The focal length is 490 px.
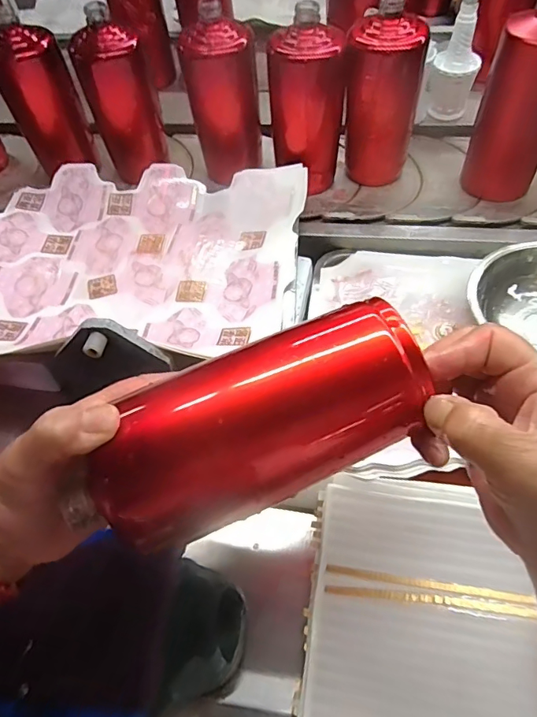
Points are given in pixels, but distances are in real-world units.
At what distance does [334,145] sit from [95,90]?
0.29 meters

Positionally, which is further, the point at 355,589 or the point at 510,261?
the point at 510,261

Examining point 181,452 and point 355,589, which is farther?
point 355,589

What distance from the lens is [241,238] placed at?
538 mm

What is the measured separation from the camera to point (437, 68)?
0.64 m

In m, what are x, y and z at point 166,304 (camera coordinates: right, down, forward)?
(-0.103, -0.054, 0.492)

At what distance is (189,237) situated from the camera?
550 mm

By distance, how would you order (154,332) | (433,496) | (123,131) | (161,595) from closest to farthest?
(161,595), (433,496), (154,332), (123,131)

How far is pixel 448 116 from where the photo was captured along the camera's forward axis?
673mm

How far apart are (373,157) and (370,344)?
448 millimetres

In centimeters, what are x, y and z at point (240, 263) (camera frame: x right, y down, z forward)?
(-2.9, -9.9, 50.8)

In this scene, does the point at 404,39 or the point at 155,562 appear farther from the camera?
the point at 404,39

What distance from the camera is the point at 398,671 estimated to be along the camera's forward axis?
1.072ft

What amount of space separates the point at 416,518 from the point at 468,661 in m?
0.10

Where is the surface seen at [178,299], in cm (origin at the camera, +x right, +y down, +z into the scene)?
(-9.1, -5.9, 49.5)

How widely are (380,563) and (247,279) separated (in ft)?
0.94

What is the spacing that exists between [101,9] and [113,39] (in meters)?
0.03

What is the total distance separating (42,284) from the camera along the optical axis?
0.51 meters

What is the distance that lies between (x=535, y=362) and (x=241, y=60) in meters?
0.49

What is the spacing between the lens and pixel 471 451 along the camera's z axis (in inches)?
8.28

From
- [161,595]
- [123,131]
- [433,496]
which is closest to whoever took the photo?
[161,595]

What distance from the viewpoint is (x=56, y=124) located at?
0.61 metres

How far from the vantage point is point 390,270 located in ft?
1.80
